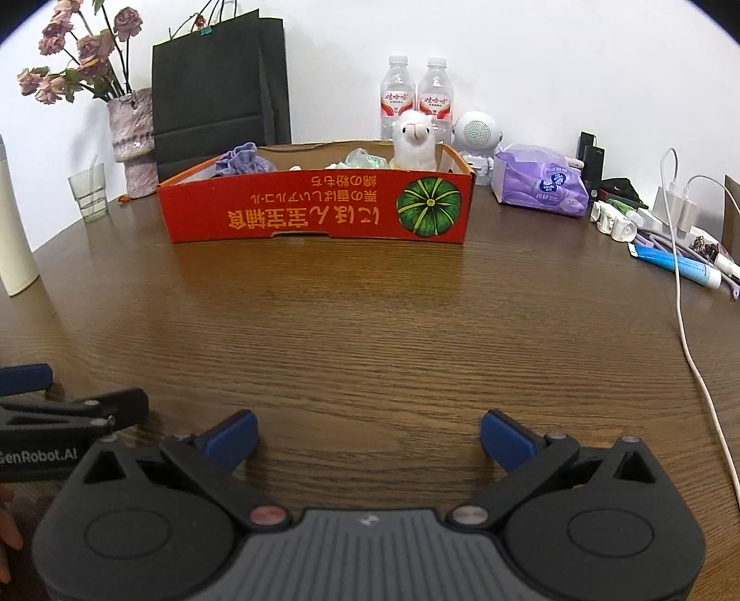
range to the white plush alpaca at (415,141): 0.35 meters.
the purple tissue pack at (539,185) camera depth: 0.40 meters.
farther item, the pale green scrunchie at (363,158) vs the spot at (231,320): The pale green scrunchie at (363,158).
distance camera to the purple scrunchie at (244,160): 0.38 meters.
